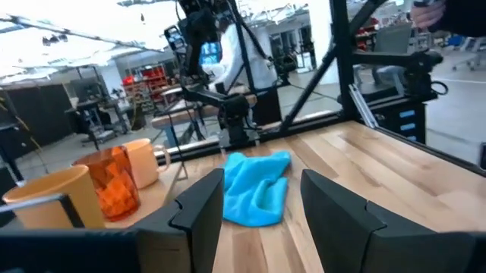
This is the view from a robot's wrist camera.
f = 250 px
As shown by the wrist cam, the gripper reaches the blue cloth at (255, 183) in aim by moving down.
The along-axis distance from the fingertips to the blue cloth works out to 35 centimeters.
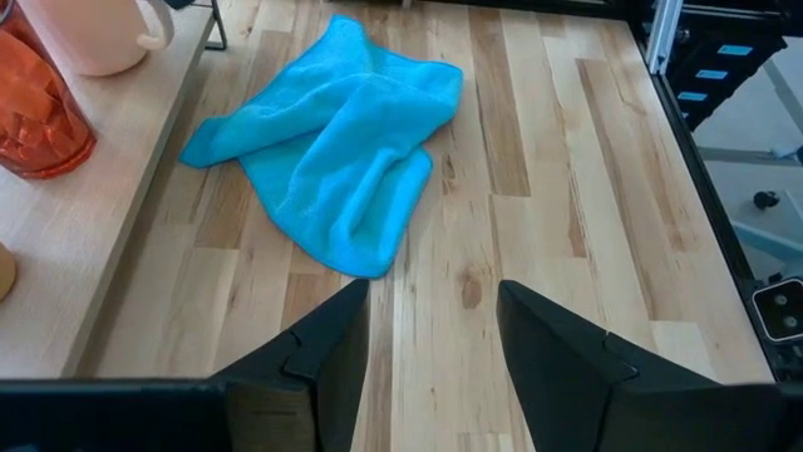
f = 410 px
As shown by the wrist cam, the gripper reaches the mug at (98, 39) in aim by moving up.
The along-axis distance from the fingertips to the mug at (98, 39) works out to 27 centimeters.
